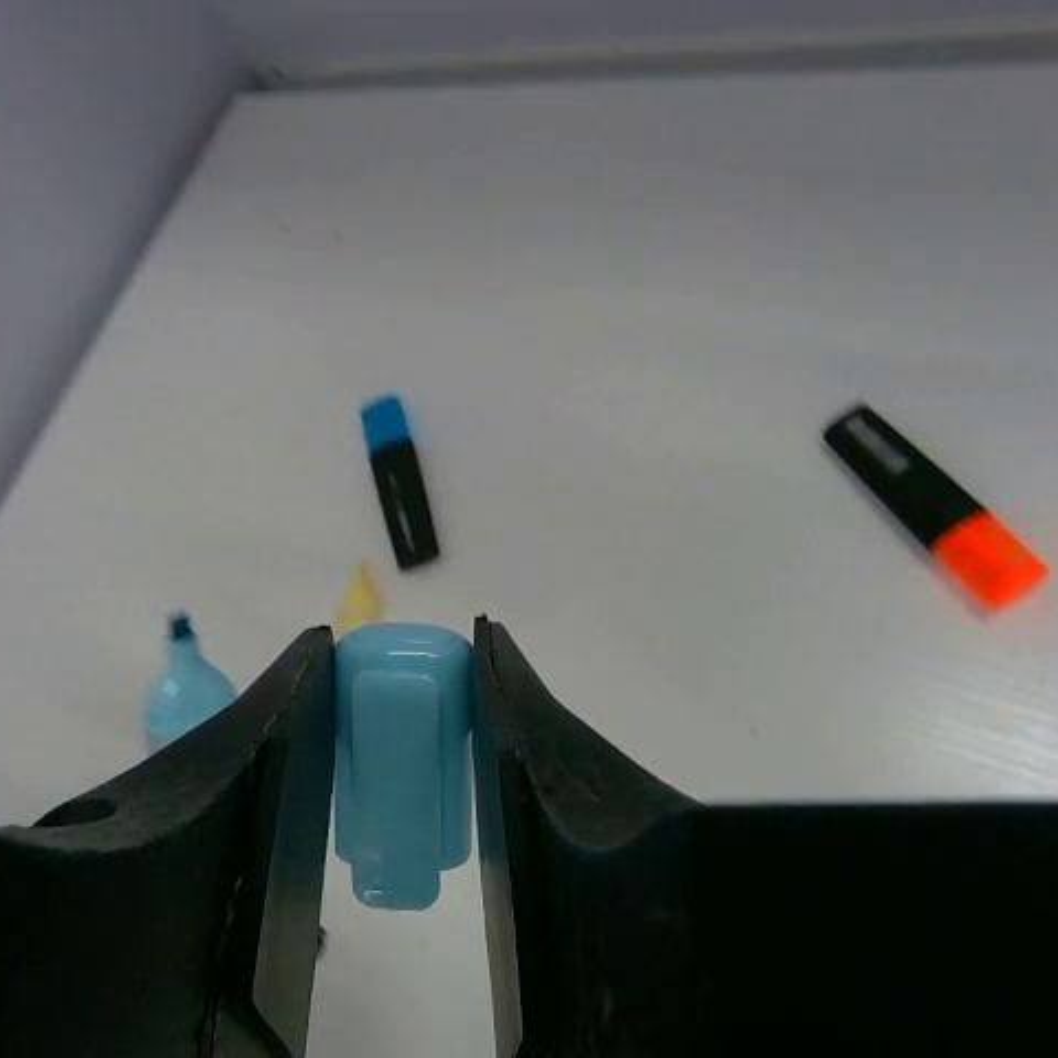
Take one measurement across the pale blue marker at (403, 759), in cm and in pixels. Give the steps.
Actual size ≈ 4.9 cm
Opposite edges: (403, 624), (403, 909)
Size in the image = 909 - 624 = 285 px
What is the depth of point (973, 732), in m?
0.329
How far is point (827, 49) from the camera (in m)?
0.502
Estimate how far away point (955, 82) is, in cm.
45.0
